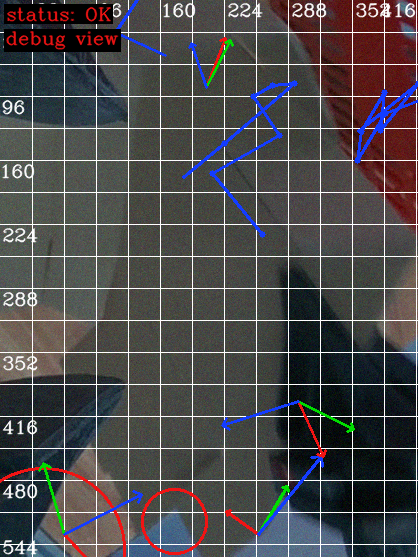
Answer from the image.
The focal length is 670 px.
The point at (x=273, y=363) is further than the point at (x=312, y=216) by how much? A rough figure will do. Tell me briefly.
I'd say 3 inches.
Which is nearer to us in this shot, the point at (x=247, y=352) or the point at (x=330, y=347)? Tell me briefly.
The point at (x=330, y=347), I think.
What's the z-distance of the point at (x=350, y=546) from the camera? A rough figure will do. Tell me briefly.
10 inches, roughly.
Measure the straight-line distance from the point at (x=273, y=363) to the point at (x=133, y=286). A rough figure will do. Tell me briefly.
Estimated: 7 inches.
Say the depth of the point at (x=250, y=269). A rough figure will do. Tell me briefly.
Somewhere near 14 inches.
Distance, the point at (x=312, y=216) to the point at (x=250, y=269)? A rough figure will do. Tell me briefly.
Somewhere around 3 inches.
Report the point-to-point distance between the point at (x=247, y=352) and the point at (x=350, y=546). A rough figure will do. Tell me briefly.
It's about 6 inches.
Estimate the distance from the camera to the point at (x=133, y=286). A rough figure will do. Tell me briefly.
Estimated at 20 inches.
